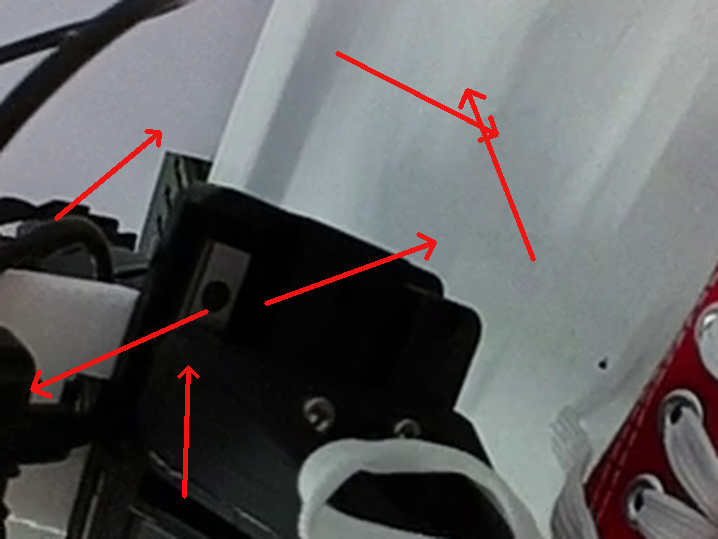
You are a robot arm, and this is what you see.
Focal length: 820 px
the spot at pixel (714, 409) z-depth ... 5 inches.
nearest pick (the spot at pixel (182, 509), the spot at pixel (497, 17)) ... The spot at pixel (182, 509).
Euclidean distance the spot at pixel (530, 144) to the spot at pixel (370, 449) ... 7 inches.
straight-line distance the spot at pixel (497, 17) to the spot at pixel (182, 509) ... 9 inches.
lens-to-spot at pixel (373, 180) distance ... 15 inches.
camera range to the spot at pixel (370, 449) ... 5 inches.
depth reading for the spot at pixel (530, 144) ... 10 inches.
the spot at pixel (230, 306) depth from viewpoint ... 6 inches.
